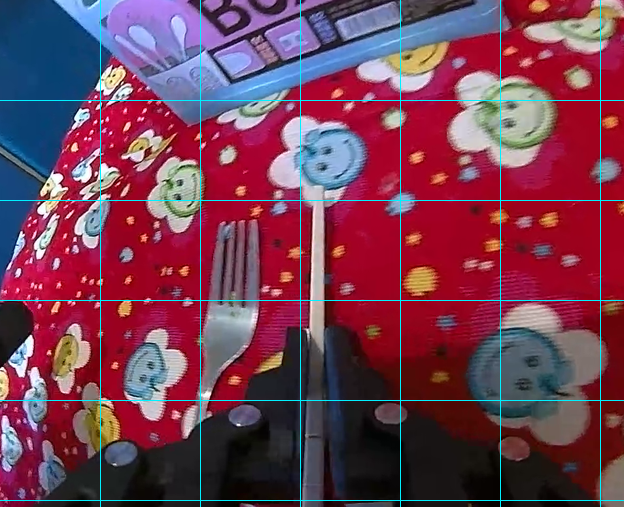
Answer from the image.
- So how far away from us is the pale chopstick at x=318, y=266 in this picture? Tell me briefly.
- The pale chopstick at x=318, y=266 sits about 14.0 centimetres away.
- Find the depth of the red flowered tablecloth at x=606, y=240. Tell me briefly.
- The depth is 9.7 centimetres.
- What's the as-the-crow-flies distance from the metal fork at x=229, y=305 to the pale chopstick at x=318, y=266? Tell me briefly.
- 3.9 centimetres or so.
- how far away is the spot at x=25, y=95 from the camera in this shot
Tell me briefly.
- Somewhere near 47.0 centimetres.
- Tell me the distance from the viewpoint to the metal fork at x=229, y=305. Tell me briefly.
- Approximately 15.2 centimetres.
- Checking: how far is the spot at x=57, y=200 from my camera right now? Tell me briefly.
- Estimated at 28.4 centimetres.
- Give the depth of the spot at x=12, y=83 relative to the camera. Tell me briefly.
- The camera is 44.6 centimetres from the spot at x=12, y=83.
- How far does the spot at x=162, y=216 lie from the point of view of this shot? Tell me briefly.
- 19.0 centimetres.
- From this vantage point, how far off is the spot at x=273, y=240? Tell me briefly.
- Around 15.4 centimetres.
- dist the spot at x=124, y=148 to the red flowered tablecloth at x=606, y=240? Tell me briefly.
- About 30.0 centimetres, straight-line.
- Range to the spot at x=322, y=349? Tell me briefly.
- 12.2 centimetres.
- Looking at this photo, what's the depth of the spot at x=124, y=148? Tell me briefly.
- 27.3 centimetres.
